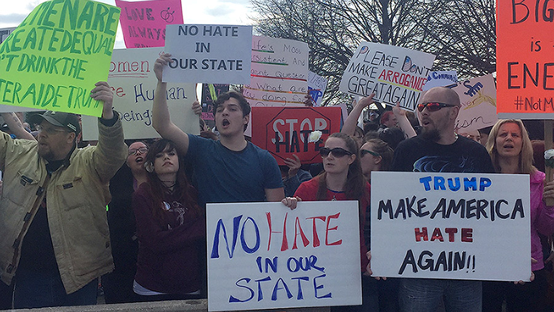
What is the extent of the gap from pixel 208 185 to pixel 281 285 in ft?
2.51

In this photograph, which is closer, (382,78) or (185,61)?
(185,61)

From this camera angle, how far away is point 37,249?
328 centimetres

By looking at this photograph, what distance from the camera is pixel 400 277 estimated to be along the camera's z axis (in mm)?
2959

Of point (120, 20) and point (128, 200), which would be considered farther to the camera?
point (120, 20)

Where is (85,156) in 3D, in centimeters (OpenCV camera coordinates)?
(-117, 0, 339)

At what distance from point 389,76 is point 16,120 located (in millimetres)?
2923

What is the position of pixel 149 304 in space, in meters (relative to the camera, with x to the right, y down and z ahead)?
(-0.65, 0.76, 2.84)

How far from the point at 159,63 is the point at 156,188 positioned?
0.78 metres

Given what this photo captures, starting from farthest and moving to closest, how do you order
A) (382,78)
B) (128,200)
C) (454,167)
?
1. (382,78)
2. (128,200)
3. (454,167)

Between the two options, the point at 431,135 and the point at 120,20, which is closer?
the point at 431,135

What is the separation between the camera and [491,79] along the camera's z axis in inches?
204

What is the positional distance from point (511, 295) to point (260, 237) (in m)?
1.77

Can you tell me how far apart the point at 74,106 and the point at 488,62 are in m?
14.4

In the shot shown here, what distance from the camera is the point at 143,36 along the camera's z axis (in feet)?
17.2

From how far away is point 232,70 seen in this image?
3602mm

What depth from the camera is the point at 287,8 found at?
63.7ft

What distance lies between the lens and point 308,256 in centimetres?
300

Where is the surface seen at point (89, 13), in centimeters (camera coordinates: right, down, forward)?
(-110, -84, 327)

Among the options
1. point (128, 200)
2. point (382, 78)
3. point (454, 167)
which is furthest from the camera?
point (382, 78)

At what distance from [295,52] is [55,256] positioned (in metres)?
2.87

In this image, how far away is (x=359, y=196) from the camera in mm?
3266
